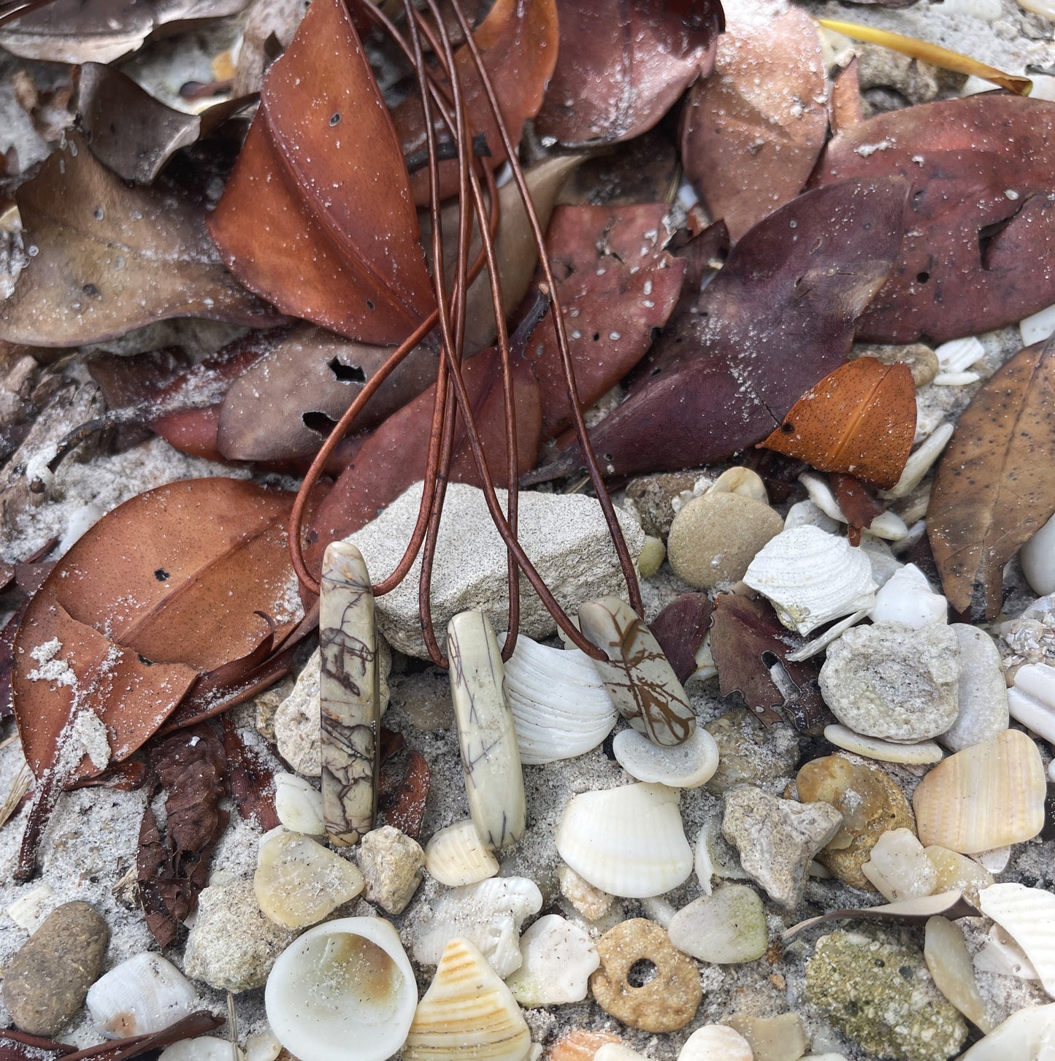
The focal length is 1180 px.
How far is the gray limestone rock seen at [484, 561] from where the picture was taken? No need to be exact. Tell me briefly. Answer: It's roughly 7 in from the lens.
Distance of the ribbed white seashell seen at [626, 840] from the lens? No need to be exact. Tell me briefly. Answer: Approximately 7 in.
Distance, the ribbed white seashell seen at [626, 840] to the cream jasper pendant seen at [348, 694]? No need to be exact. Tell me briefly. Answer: It's about 2 in.
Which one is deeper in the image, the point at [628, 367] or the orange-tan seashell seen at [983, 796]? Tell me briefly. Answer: That's the point at [628, 367].
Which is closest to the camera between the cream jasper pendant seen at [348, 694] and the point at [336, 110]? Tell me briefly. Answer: I'd say the cream jasper pendant seen at [348, 694].
